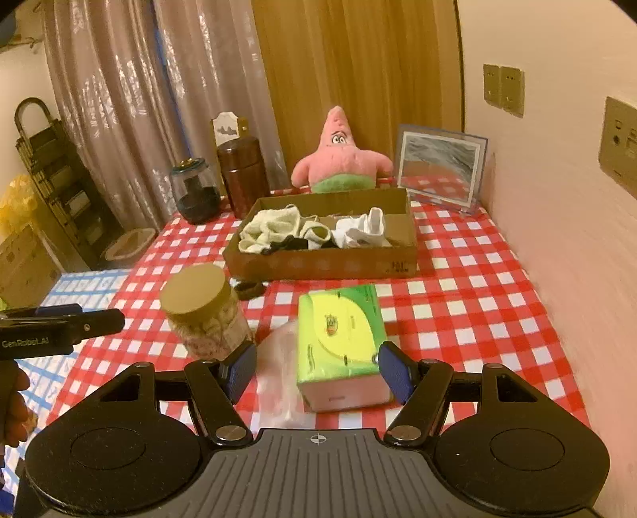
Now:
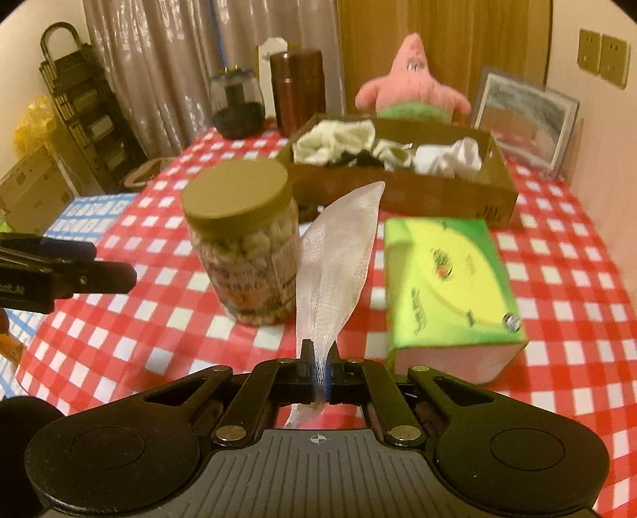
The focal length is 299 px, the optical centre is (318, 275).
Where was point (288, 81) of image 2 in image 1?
[233, 171]
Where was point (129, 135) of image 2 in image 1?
[105, 209]
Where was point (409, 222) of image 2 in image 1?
[315, 295]
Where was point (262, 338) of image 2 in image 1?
hidden
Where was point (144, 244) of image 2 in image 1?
[136, 324]
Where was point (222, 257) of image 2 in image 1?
[192, 336]
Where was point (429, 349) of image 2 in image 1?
[319, 382]
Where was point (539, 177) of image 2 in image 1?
[458, 216]
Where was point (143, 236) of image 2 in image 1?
[134, 317]
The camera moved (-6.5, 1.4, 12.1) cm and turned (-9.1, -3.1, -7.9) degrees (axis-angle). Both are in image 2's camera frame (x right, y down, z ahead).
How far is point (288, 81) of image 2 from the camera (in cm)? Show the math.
Same point in image 1: (233, 171)
Lens distortion: too large to triangulate
Depth ≈ 50.4 cm
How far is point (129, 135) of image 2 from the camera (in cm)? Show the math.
Same point in image 1: (105, 209)
Lens distortion: too large to triangulate
Depth ≈ 178.9 cm
